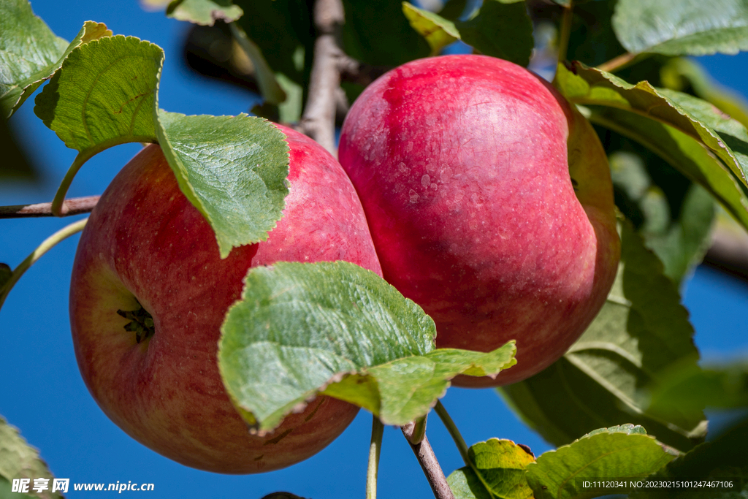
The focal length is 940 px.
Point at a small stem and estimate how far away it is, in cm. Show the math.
Position in the image: (86, 158)
Endpoints: (52, 199), (147, 135)
Size in the image = √((147 - 52)² + (199 - 135)²) = 115 px
Actual size ≈ 2.7 cm
Distance from the camera = focal length · actual size / size in the image = 940 · 2.7 / 115 = 22.1 cm
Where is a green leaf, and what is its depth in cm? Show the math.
Position in the image: (335, 345)
Endpoints: (223, 332), (510, 365)
Size in the image = √((510 - 223)² + (365 - 332)²) = 289 px
Actual size ≈ 5.4 cm
Distance from the camera = focal length · actual size / size in the image = 940 · 5.4 / 289 = 17.6 cm
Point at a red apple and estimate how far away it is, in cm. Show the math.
Position in the image: (196, 307)
Endpoints: (157, 450), (280, 127)
Size in the image = √((280 - 157)² + (450 - 127)²) = 346 px
Actual size ≈ 7.7 cm
Distance from the camera = focal length · actual size / size in the image = 940 · 7.7 / 346 = 20.9 cm
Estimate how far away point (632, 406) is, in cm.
29.2
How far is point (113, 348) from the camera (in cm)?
22.5
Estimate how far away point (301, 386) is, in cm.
16.7
